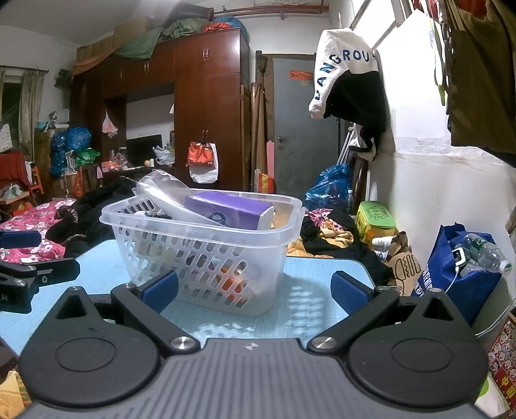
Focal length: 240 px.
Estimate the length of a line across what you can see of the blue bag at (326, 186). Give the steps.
Actual size: about 26.6 cm
Edge pixels: (312, 187), (349, 186)
Apparent size = sqrt((349 - 312)^2 + (187 - 186)^2) = 37 px
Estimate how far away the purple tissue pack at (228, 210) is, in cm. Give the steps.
Actual size: about 13.1 cm
Edge pixels: (184, 200), (272, 220)
Apparent size = sqrt((272 - 184)^2 + (220 - 200)^2) = 90 px
Depth = focal length * actual size / apparent size = 240 * 13.1 / 90 = 34.9 cm
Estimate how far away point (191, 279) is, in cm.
29.8
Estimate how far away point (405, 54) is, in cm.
78.1
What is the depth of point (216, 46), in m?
2.10
